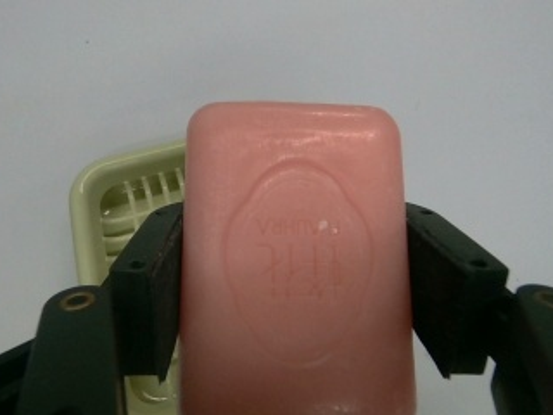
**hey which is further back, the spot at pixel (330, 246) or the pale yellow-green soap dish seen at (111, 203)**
The pale yellow-green soap dish seen at (111, 203).

